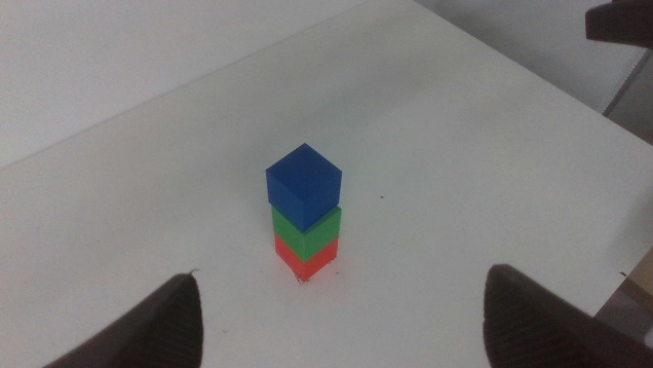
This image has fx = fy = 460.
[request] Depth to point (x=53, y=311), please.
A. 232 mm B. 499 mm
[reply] B.
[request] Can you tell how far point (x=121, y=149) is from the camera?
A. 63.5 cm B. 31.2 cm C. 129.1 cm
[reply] A.
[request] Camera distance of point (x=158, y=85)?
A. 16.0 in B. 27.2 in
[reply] B.
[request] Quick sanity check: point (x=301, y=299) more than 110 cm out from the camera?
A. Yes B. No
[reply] B.
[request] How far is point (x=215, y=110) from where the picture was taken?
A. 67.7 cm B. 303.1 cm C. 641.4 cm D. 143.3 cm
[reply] A.
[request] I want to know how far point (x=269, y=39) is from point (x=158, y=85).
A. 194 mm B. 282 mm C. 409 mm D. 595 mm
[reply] A.
